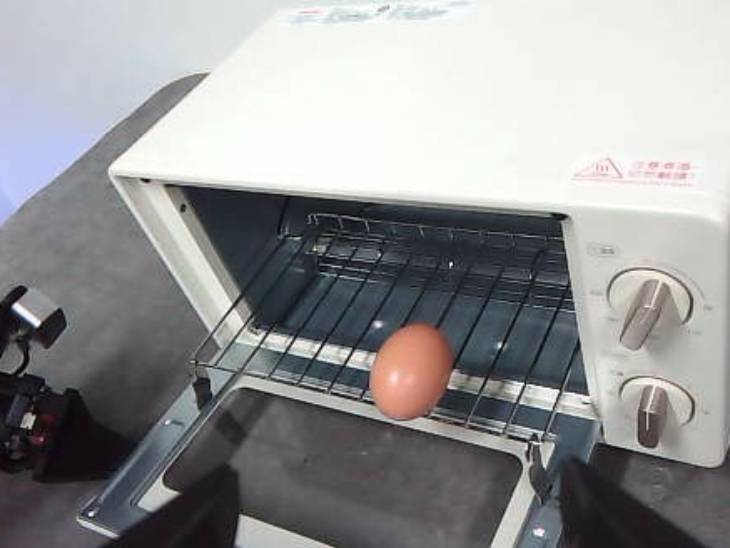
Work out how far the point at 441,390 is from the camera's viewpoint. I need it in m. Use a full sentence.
The point at 441,390 has a depth from the camera of 0.424 meters.
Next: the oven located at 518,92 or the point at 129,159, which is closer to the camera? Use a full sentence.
Of the oven located at 518,92 and the point at 129,159, the shallower in depth is the oven located at 518,92.
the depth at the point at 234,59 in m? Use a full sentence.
In this image, the depth of the point at 234,59 is roughly 0.539 meters.
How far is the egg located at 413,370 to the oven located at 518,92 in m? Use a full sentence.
Between the egg located at 413,370 and the oven located at 518,92, the distance is 0.159 meters.
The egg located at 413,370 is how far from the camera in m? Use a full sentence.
The scene depth at the egg located at 413,370 is 0.417 meters.
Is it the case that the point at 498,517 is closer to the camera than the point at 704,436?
No.
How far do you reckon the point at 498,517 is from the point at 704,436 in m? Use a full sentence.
Taking depth into account, the point at 498,517 and the point at 704,436 are 0.130 meters apart.
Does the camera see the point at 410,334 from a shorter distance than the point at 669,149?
No.
